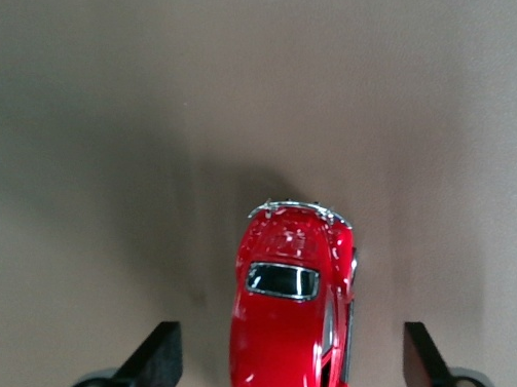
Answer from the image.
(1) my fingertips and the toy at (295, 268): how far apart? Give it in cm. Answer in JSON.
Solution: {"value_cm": 4.8}
